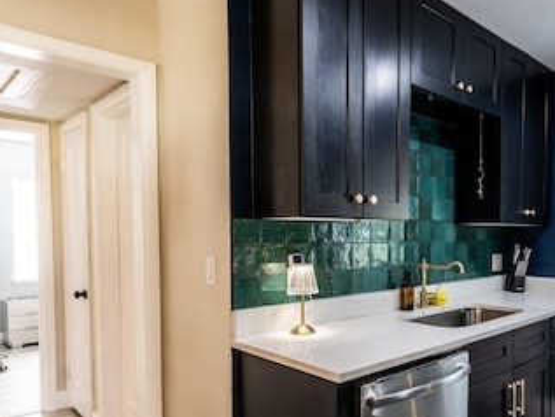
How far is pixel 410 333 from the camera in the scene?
6.41ft

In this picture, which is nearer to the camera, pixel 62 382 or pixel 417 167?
pixel 417 167

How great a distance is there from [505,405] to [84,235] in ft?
9.73

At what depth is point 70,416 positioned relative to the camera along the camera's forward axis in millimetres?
3795

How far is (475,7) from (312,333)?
1.88 m

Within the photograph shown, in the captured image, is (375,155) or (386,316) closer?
(375,155)

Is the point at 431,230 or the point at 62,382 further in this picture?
the point at 62,382

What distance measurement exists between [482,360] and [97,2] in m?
2.32

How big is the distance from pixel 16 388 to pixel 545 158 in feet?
15.8

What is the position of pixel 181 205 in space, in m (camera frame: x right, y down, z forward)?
(-0.40, 0.00, 2.28)

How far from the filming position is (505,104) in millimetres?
2698

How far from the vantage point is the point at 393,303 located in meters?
2.59

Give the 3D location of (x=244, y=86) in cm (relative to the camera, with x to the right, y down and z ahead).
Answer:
(-11, -49, 207)

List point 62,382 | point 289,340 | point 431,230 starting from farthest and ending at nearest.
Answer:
point 62,382 > point 431,230 > point 289,340

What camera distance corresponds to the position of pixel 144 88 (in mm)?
2465

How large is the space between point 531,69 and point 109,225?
116 inches

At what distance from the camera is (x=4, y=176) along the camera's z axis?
6.85 meters

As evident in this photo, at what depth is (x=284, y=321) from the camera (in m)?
2.13

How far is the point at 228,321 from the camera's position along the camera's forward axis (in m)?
1.97

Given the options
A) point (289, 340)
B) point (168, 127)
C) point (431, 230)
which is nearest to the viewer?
point (289, 340)

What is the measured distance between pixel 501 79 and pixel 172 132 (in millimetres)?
1890

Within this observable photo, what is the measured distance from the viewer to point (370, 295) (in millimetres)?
2501

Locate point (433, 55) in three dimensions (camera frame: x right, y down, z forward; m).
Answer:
(0.80, -0.77, 2.31)
